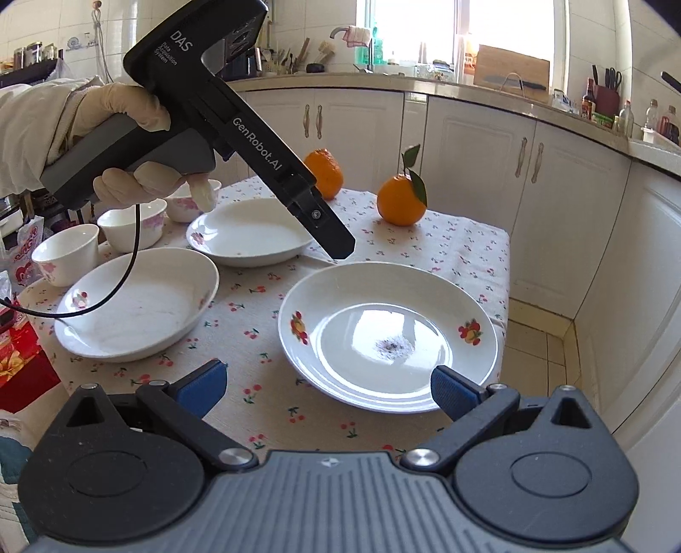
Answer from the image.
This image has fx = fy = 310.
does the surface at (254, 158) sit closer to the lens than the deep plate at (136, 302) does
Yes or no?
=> Yes.
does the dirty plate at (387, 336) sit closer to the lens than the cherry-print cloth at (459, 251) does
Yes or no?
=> Yes.
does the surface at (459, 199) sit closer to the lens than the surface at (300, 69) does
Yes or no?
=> Yes.
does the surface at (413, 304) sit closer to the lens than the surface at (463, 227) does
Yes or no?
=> Yes.
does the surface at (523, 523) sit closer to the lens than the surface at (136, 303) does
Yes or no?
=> Yes.
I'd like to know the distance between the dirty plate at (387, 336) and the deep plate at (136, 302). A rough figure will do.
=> 26 cm.
